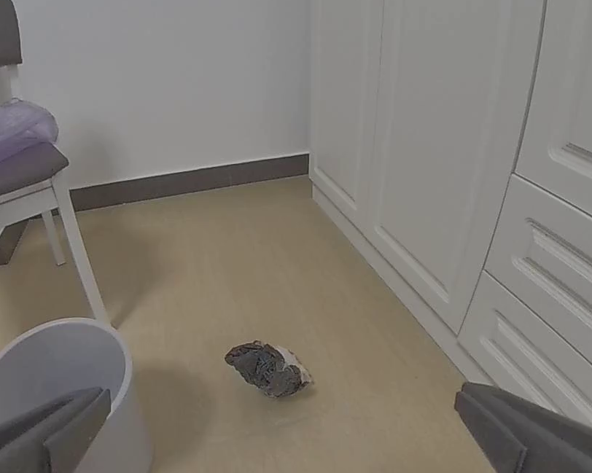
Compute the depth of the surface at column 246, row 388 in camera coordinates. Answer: 28.7 inches
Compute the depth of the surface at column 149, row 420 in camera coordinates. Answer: 25.7 inches
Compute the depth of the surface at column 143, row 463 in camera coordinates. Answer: 21.0 inches
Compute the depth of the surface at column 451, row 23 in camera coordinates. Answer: 22.1 inches
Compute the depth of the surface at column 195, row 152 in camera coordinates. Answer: 53.4 inches
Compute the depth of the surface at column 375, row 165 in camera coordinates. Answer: 35.9 inches
